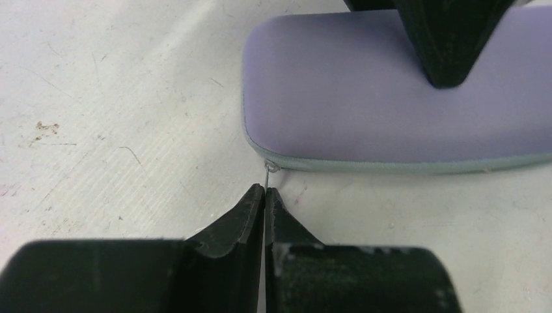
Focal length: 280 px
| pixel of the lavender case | <390, 98> |
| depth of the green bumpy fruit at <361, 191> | no green bumpy fruit in view |
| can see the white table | 1 |
